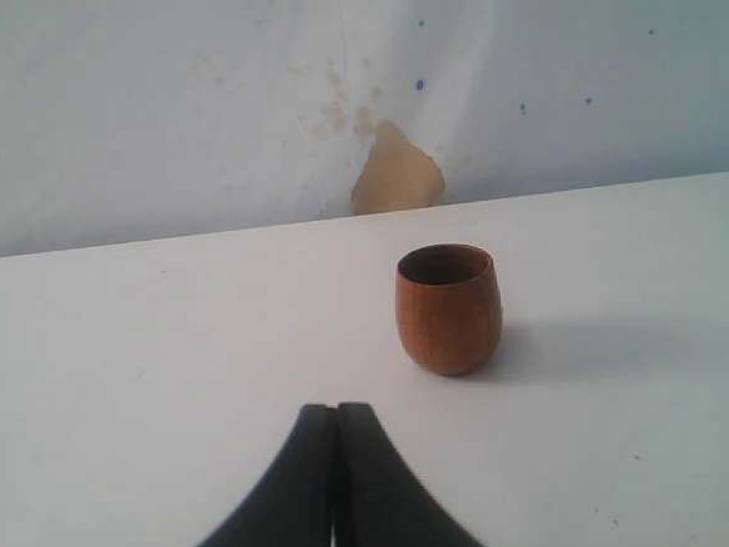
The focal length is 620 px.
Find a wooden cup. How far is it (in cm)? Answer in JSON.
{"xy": [451, 309], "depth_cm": 40.1}
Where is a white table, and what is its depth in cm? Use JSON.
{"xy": [114, 377], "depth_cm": 50.8}
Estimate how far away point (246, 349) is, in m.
0.514
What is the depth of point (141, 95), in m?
0.727
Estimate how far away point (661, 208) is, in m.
0.639
